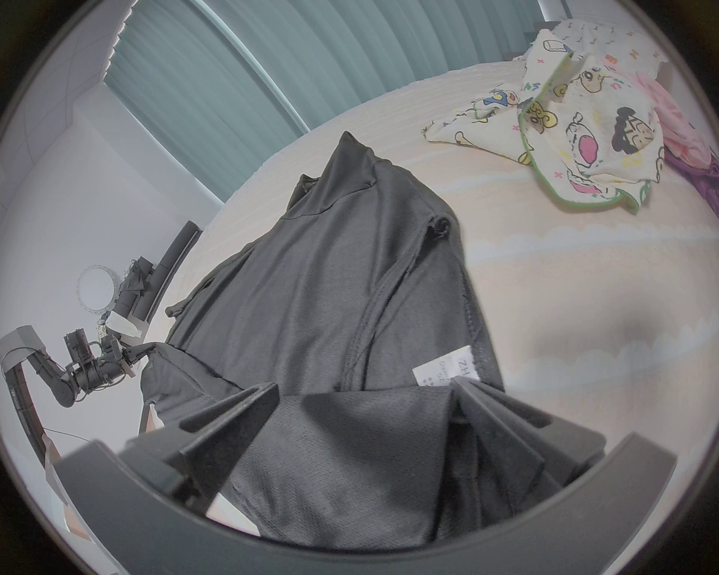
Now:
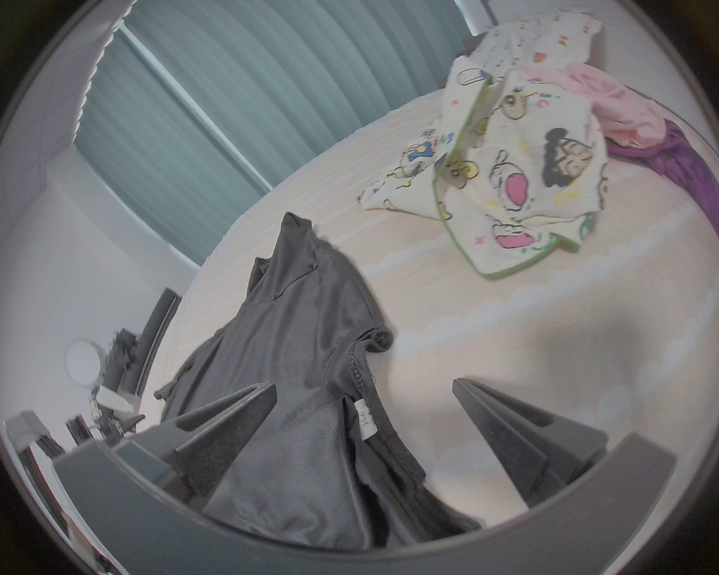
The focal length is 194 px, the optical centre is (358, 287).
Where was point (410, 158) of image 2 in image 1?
[485, 103]
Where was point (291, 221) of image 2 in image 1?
[350, 139]
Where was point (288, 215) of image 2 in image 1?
[346, 133]
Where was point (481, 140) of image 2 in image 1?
[559, 100]
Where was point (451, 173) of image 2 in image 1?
[530, 119]
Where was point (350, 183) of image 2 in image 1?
[410, 123]
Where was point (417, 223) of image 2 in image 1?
[489, 158]
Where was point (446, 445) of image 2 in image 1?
[524, 357]
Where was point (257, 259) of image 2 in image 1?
[303, 177]
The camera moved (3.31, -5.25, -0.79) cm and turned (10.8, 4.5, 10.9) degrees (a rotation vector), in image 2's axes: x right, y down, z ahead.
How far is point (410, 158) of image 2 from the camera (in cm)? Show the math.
In image 1: (485, 103)
Lens distortion: too large to triangulate
Depth: about 20.6 cm
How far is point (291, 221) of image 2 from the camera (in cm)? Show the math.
In image 1: (350, 139)
Lens distortion: too large to triangulate
Depth: about 27.0 cm
